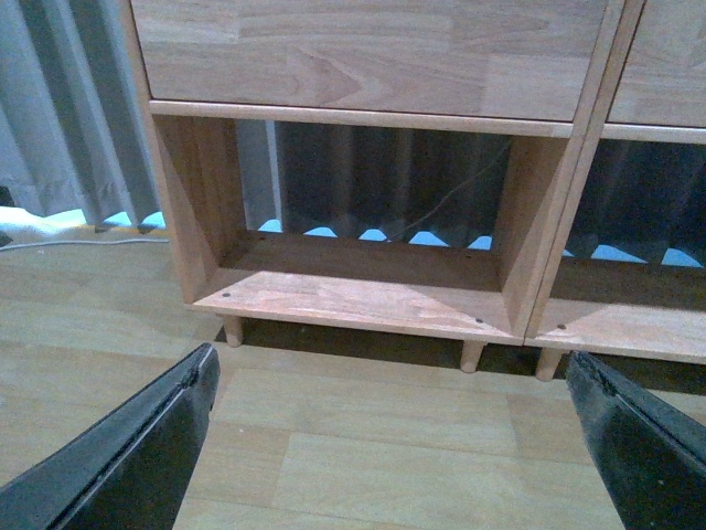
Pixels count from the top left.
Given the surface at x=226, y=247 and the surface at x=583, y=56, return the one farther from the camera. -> It's the surface at x=226, y=247.
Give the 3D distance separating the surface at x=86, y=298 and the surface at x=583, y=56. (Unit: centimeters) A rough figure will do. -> Somewhere around 102 centimetres.
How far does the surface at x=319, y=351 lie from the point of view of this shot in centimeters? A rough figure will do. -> Depth: 84 centimetres.
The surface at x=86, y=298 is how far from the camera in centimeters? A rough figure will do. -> That's 97 centimetres.
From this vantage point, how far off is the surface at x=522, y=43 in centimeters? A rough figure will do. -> It's about 48 centimetres away.
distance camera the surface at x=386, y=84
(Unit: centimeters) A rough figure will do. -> It's roughly 52 centimetres from the lens.
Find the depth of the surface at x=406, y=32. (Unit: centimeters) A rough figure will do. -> The depth is 48 centimetres.
